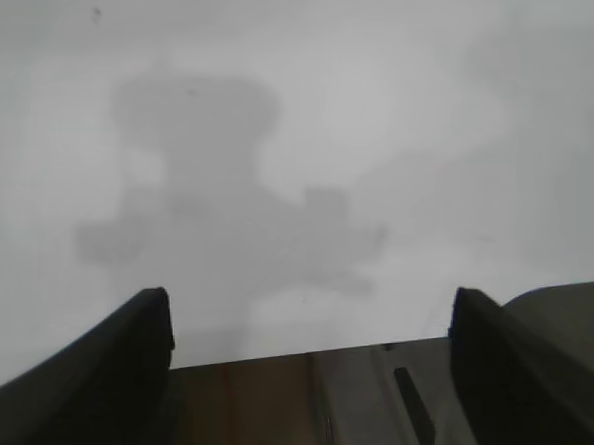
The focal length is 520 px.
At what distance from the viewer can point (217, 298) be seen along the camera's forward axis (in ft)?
0.999

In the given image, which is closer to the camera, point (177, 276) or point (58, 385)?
point (58, 385)

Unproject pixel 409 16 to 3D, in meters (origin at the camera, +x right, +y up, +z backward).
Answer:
(0.060, 0.110, -0.274)

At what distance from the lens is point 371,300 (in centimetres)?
30.6

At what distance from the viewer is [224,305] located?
30.5 cm

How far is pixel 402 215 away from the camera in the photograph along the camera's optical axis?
0.973 ft

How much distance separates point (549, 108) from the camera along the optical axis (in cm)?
28.5

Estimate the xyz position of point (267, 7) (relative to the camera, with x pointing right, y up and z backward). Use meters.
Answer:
(-0.016, 0.114, -0.273)

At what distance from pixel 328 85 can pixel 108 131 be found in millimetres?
122

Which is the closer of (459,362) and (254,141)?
(459,362)

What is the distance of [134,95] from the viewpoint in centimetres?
28.1

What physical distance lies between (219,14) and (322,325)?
0.183 m

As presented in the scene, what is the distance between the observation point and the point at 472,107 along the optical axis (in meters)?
0.285

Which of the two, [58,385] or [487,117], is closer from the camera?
[58,385]

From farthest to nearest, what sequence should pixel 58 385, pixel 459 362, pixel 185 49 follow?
pixel 185 49 → pixel 459 362 → pixel 58 385

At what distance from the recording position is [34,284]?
30.0cm

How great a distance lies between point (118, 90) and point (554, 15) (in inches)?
9.37

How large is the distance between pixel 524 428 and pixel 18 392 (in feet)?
0.264

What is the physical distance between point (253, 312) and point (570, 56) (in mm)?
228

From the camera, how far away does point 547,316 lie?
310 millimetres

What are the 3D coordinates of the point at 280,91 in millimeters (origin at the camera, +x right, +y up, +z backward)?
(-9, 72, -282)

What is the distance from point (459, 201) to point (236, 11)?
162 mm

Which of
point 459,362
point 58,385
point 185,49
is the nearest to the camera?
point 58,385
